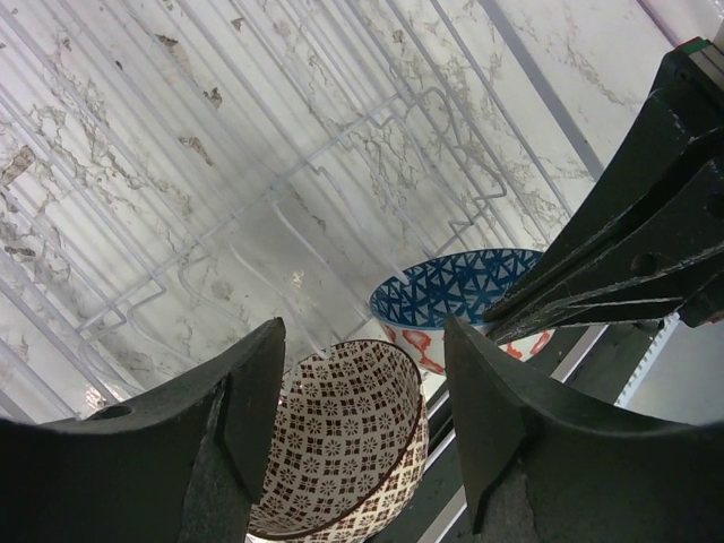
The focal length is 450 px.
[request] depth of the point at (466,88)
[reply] 15.0 inches
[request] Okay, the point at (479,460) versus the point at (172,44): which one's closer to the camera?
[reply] the point at (479,460)
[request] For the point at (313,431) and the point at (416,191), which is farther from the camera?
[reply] the point at (416,191)
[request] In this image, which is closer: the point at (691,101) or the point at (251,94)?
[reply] the point at (691,101)
